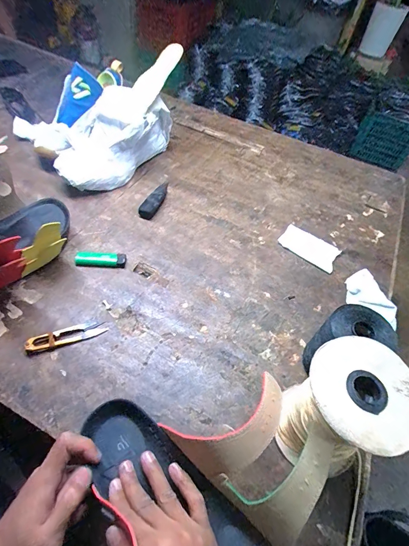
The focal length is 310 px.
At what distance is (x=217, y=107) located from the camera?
1880 mm

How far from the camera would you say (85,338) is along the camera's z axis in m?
0.433

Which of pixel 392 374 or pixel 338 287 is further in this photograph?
pixel 338 287

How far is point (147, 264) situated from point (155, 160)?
29.8 centimetres

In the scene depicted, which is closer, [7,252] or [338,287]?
[7,252]

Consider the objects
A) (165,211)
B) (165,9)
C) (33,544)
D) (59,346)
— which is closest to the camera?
(33,544)

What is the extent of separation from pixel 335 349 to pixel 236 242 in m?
0.311

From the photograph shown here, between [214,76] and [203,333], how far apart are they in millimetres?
1868

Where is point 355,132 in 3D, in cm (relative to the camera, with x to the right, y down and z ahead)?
(95.6, -88.9, 195.4)

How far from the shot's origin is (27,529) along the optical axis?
0.283 meters

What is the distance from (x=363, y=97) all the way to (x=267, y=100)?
0.571 meters

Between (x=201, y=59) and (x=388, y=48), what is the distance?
1201 millimetres

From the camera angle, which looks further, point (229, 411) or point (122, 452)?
point (229, 411)

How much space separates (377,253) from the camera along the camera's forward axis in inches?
23.33

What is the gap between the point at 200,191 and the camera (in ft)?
2.171

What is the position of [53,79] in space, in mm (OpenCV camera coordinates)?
(-450, -576, 920)

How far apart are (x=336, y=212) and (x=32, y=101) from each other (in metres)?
0.883

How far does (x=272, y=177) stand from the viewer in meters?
0.720

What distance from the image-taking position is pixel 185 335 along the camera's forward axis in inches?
17.78

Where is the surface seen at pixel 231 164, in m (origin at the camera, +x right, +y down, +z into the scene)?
(0.064, -0.255, 0.728)

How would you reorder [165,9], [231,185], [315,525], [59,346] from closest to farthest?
1. [315,525]
2. [59,346]
3. [231,185]
4. [165,9]

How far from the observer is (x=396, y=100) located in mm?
1829

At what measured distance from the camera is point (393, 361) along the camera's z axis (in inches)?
11.93
